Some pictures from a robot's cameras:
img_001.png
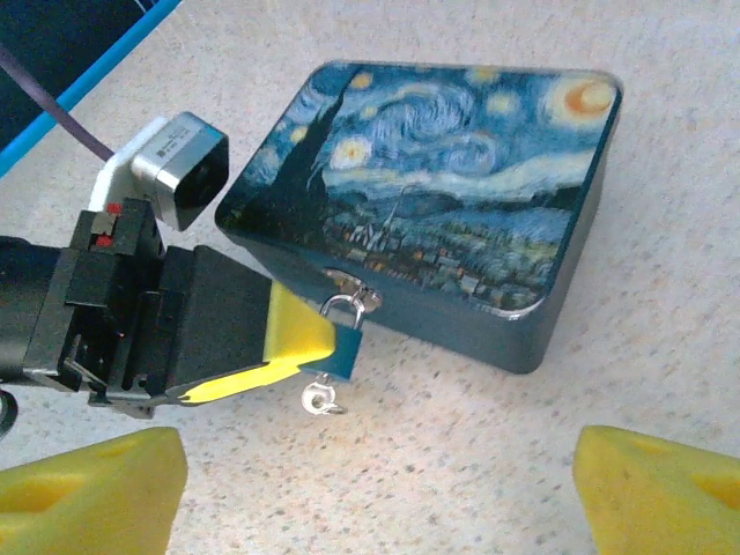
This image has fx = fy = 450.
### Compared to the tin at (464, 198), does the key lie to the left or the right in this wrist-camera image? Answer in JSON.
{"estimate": "left"}

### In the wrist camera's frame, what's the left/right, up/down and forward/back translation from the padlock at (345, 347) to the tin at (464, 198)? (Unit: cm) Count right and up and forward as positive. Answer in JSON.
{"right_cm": 5.2, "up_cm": 6.7, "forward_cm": -2.0}

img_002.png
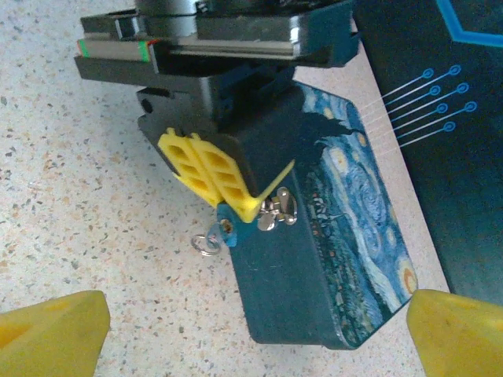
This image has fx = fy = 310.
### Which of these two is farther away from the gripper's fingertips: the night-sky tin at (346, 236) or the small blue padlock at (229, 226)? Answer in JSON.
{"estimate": "night-sky tin"}

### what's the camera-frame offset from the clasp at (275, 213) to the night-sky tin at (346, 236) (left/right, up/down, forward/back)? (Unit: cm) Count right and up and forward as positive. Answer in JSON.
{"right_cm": 4.6, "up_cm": -1.6, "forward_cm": 0.9}

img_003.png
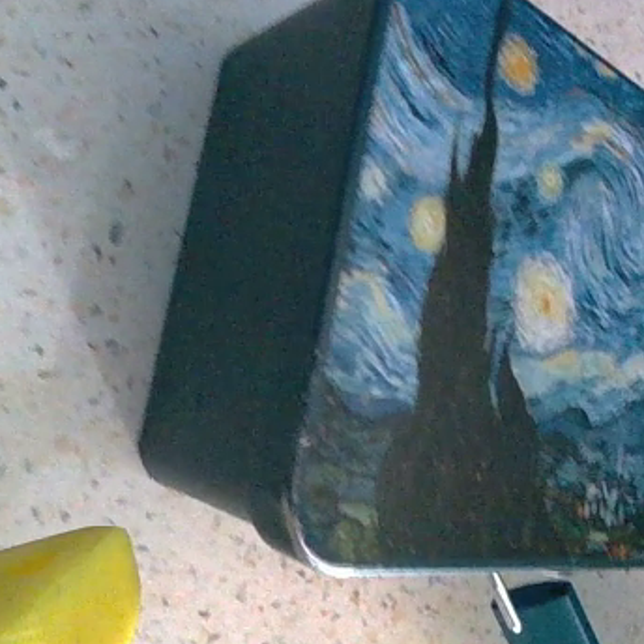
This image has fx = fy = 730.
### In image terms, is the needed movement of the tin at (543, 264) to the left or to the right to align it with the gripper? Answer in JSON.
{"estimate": "left"}

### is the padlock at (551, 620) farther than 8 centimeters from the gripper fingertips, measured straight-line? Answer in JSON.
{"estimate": true}

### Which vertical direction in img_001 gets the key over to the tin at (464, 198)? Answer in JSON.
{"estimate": "up"}

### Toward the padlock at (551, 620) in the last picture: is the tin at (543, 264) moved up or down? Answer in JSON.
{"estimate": "down"}

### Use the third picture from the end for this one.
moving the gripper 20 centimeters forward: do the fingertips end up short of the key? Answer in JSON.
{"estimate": false}

